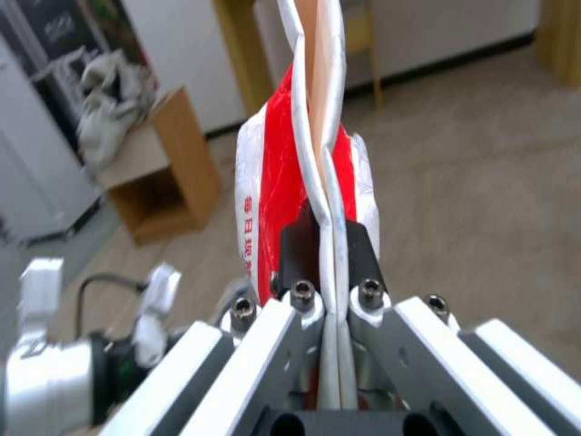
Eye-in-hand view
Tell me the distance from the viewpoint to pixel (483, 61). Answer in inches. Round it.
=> It's 58 inches away.
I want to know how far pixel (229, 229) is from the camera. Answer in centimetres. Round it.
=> The camera is 128 centimetres from pixel (229, 229).
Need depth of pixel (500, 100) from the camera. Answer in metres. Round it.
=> Pixel (500, 100) sits about 1.21 metres away.
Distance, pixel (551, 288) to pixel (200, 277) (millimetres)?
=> About 1048 millimetres.
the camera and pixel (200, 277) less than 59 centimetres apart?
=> no
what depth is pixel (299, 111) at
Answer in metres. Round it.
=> It's about 0.12 metres away.
